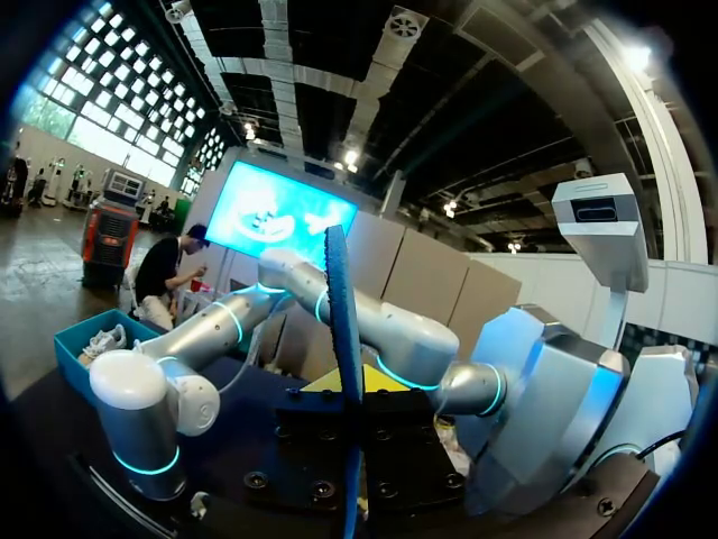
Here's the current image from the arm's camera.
**Say which is more distant from the camera: the point at (239, 193) or the point at (452, 271).**
the point at (452, 271)

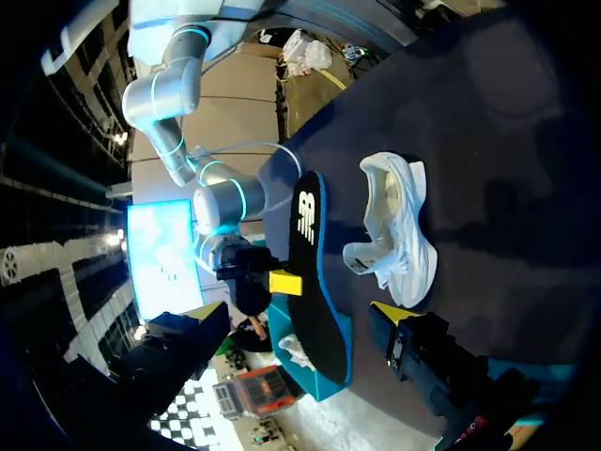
**Say which is more distant from the camera: the point at (282, 69) or the point at (348, 198).**
the point at (282, 69)

